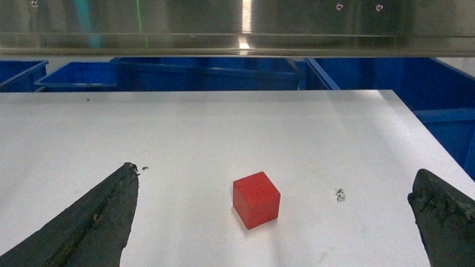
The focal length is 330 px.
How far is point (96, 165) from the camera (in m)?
0.396
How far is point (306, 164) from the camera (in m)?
0.404
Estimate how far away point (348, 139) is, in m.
0.450
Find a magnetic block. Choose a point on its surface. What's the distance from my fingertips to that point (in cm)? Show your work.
Where the fingertips would meet: pixel (273, 177), depth ≈ 10.1 cm
Magnetic block: pixel (257, 199), depth ≈ 31.3 cm
Ahead = object depth − fingertip depth = 31.3 − 10.1 = 21.2 cm
Right of the fingertips ≈ 0.4 cm
Down from the fingertips ≈ 6.9 cm
Total distance = √(ahead² + right² + down²) = √(21.2² + 0.4² + 6.9²) = 22.3 cm
